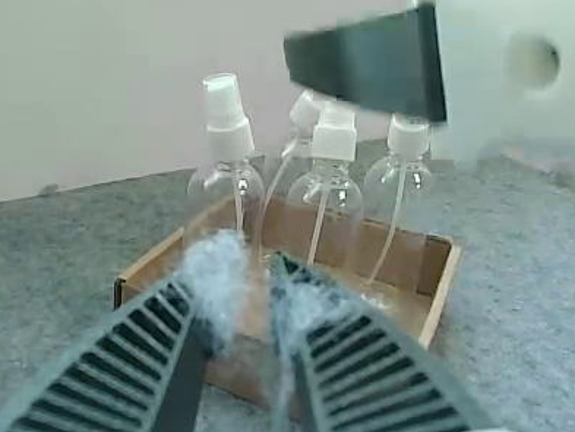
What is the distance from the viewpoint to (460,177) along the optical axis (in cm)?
64.7

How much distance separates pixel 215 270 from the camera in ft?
0.417

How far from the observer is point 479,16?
122 mm

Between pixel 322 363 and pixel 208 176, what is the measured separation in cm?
24.5

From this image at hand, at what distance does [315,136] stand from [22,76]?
236 millimetres

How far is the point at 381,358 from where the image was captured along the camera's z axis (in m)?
0.102

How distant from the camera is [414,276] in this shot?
431 mm

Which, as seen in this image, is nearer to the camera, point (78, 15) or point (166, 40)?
point (78, 15)

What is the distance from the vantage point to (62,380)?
0.094 m

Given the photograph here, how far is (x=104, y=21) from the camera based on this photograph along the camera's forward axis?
47.2 centimetres

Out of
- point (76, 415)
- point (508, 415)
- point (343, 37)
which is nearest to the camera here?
point (76, 415)

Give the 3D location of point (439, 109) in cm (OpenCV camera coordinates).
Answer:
(3.1, -2.2, 13.6)

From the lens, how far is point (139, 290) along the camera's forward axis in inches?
13.24

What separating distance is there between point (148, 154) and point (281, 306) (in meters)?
0.448

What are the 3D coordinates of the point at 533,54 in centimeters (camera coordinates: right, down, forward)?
(4.4, -2.9, 12.0)

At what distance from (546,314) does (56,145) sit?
360mm

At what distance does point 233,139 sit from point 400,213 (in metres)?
0.124

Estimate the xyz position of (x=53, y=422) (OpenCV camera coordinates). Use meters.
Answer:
(-0.031, 0.027, 0.087)

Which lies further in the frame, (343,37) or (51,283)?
(51,283)

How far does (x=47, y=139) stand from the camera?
481 mm

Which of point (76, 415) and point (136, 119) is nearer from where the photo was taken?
point (76, 415)

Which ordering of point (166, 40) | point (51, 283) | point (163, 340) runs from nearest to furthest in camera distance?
point (163, 340)
point (51, 283)
point (166, 40)
